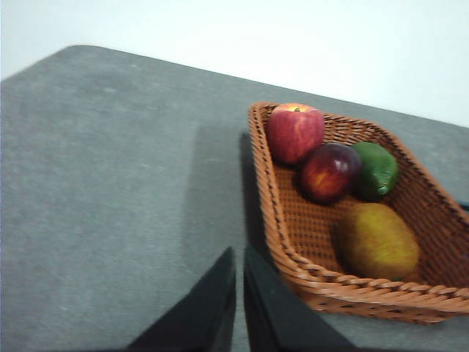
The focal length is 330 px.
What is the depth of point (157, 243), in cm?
27.3
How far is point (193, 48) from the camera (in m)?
0.670
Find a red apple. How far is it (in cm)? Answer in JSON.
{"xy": [295, 132], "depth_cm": 36.8}
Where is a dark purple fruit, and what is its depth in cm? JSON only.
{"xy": [327, 171], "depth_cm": 32.9}
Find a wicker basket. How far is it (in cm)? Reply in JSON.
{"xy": [308, 242], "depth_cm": 30.1}
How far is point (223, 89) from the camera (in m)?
0.623
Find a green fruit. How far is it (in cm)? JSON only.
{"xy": [376, 169], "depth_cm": 35.6}
